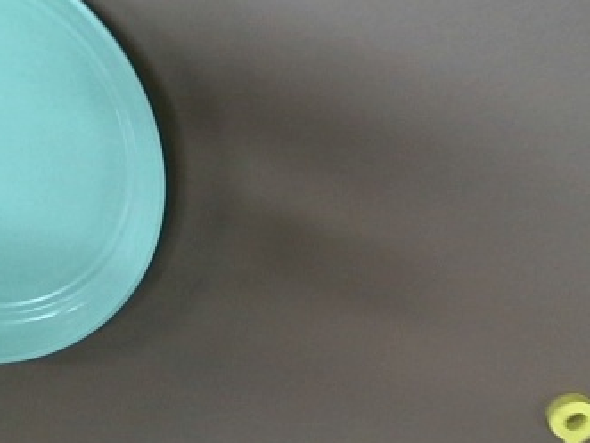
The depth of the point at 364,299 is 13.4 in.
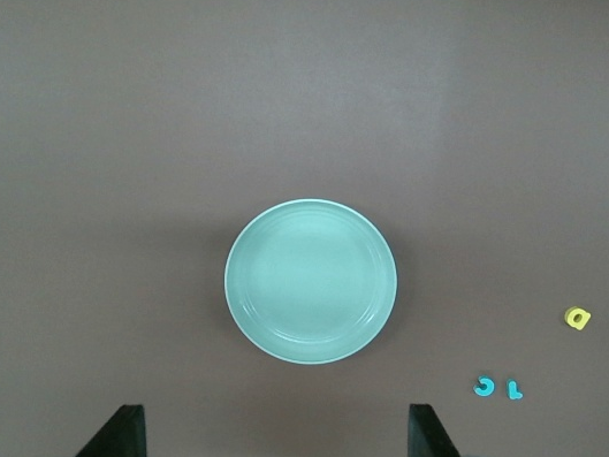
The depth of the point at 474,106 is 19.7 in.
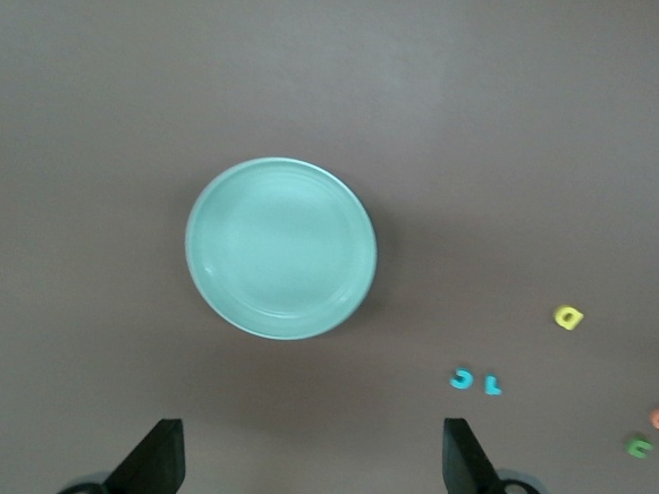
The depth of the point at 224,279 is 19.3 in.
